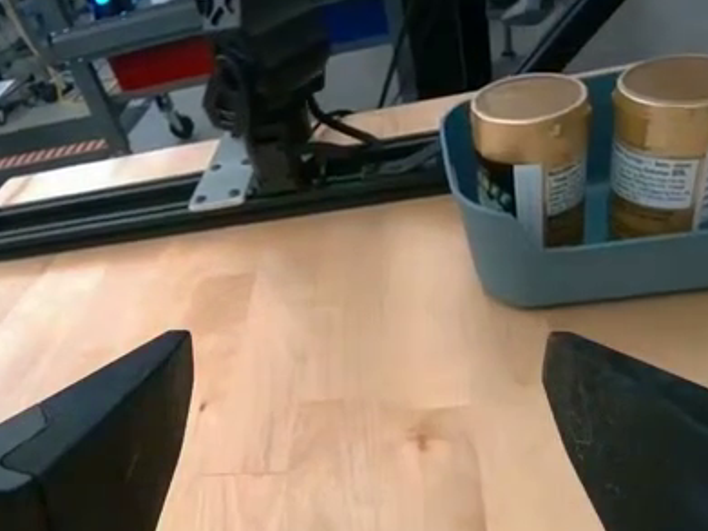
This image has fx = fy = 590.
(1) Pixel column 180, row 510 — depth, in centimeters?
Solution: 29.0cm from the camera.
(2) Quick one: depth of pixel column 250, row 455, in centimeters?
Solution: Maybe 30.9cm.
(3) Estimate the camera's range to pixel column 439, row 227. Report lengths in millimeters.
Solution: Maybe 437mm.
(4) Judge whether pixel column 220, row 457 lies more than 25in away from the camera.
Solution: no
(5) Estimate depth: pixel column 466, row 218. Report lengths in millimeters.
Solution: Depth: 331mm.
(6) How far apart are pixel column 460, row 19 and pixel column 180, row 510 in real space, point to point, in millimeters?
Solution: Roughly 799mm.
